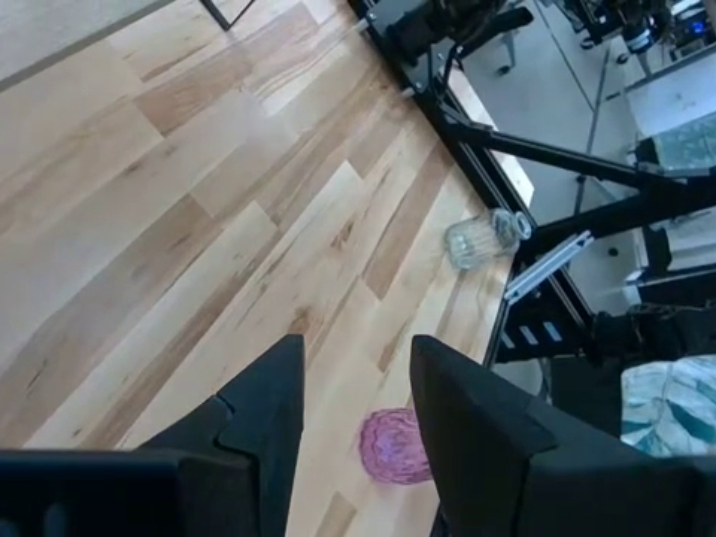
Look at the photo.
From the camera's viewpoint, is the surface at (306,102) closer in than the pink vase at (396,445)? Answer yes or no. no
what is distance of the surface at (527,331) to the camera roughly 895 mm
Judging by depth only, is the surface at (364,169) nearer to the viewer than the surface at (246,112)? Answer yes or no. no
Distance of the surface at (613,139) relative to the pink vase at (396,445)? roughly 5523 mm
